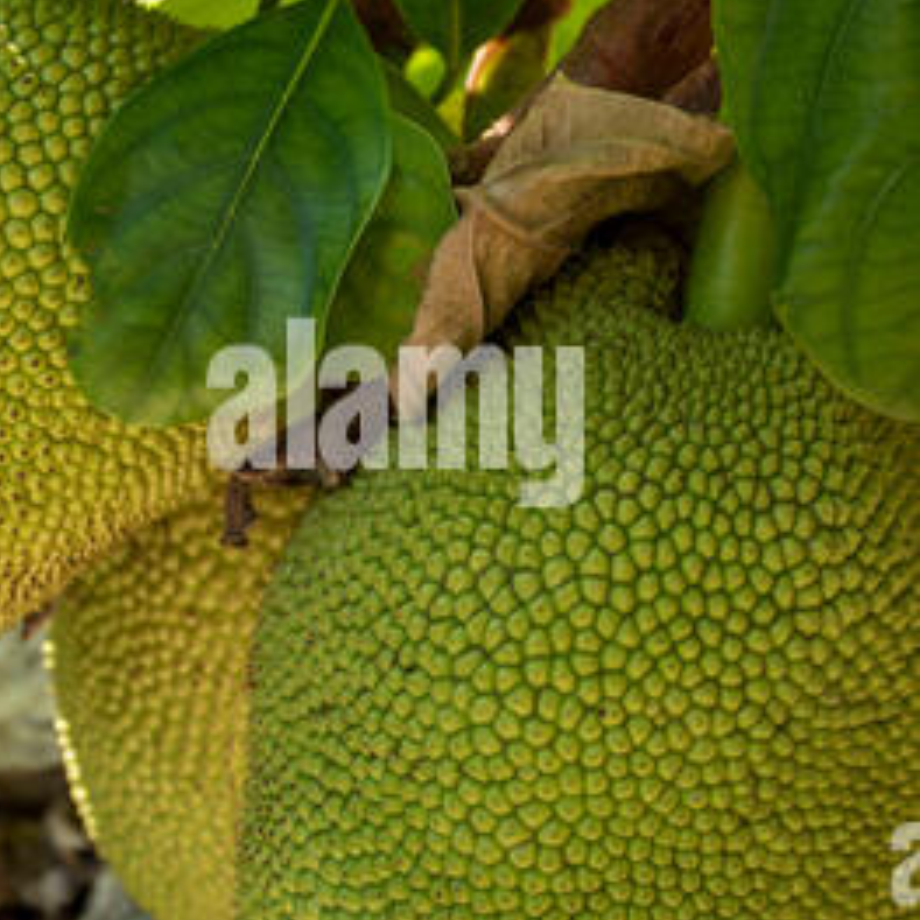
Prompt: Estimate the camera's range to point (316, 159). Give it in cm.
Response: Point (316, 159) sits about 79.2cm away.

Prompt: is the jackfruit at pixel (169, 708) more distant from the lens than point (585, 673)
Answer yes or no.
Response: Yes

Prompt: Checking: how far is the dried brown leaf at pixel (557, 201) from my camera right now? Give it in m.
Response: The camera is 0.803m from the dried brown leaf at pixel (557, 201).

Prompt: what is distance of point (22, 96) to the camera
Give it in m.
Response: It's about 0.813m away.

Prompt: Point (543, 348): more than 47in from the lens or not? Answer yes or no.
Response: No

